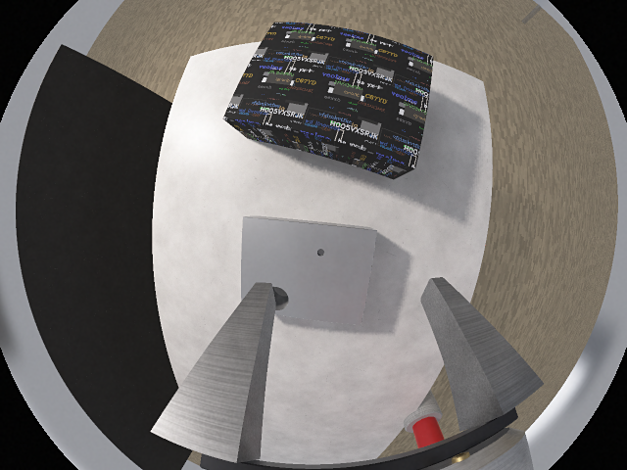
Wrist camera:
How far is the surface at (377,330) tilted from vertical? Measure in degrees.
roughly 90 deg
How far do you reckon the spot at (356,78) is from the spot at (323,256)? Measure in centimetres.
roughly 19 centimeters
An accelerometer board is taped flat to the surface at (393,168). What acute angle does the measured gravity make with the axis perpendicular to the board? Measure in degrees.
roughly 90 deg
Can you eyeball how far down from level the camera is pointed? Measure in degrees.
roughly 82 deg
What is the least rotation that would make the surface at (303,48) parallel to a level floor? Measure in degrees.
roughly 0 deg
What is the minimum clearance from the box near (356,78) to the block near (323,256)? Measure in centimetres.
roughly 7 centimeters
